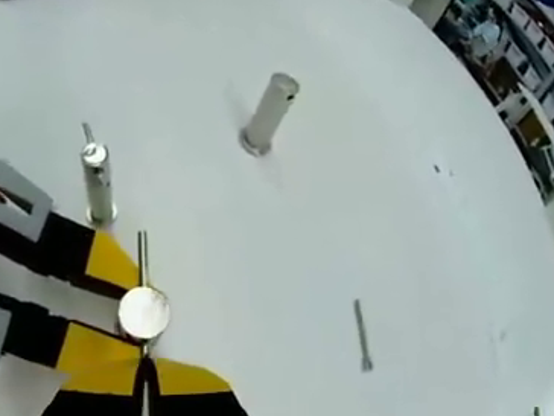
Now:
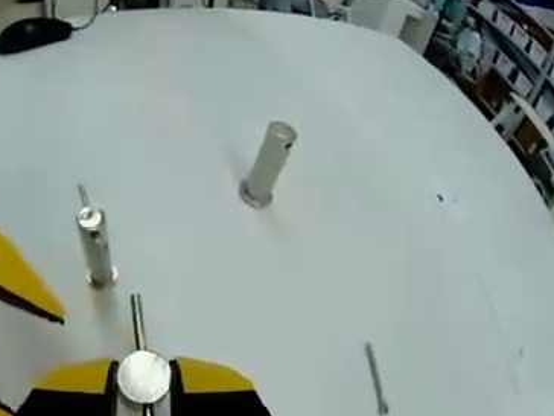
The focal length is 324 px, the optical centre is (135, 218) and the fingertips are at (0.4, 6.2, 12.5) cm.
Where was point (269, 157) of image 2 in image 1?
[270, 107]
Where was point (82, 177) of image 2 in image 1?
[86, 115]
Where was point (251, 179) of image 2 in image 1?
[252, 127]
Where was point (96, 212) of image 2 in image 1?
[101, 149]
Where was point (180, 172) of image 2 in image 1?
[181, 115]
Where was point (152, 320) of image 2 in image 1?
[152, 256]
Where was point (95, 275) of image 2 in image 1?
[95, 212]
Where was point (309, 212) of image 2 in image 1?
[306, 164]
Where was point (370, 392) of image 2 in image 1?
[356, 347]
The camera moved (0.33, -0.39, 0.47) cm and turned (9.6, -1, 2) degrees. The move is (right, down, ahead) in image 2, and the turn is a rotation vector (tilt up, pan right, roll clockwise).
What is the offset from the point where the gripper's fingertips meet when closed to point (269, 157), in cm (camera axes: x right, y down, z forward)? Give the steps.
Same point in image 1: (270, 107)
Lens distortion: too large to triangulate
Depth ≈ 19.3 cm
Right of the camera ≈ 8.6 cm
Down from the camera ≈ -3.9 cm
Offset = (right, down, depth) - fingertips = (8.6, -3.9, 19.3) - (0.4, 6.2, 12.5) = (8.2, -10.1, 6.8) cm
Would the fingertips close on that exact spot? no
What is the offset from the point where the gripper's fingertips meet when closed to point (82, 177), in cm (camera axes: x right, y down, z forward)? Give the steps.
Same point in image 1: (86, 115)
Lens distortion: small
Without the rotation = (86, 115) rotated by (-9.6, 1, -2) degrees = (91, 174)
Shift in x = 91 - 82 = 9 px, too small to triangulate
Depth ≈ 24.1 cm
Right of the camera = (x - centre x) * depth / focal length = (82 - 135) * 24.1 / 324 = -3.9 cm
Down from the camera = (y - centre y) * depth / focal length = (177 - 218) * 24.1 / 324 = -3.0 cm
Offset = (right, down, depth) - fingertips = (-3.9, -3.0, 24.1) - (0.4, 6.2, 12.5) = (-4.3, -9.2, 11.6) cm
Would the fingertips close on that exact spot? no
